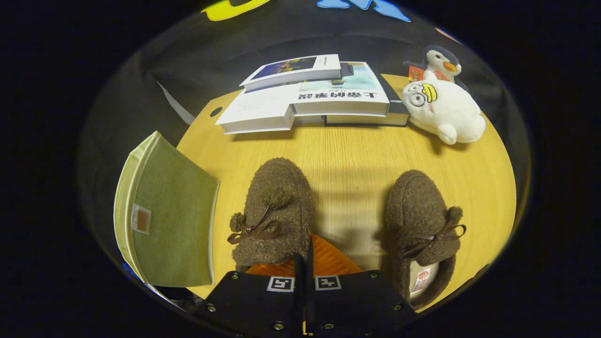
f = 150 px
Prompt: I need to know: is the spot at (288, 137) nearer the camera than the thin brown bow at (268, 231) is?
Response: no

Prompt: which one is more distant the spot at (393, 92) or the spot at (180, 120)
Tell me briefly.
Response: Looks like the spot at (180, 120).

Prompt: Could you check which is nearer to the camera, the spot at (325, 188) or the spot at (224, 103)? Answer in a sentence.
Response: Pretty sure it's the spot at (325, 188).

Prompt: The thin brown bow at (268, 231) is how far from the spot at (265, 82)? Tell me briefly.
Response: 353mm or so.

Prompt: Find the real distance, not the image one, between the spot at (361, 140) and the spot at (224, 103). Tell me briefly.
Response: approx 549mm

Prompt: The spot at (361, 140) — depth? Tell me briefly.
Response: About 261mm from the camera.

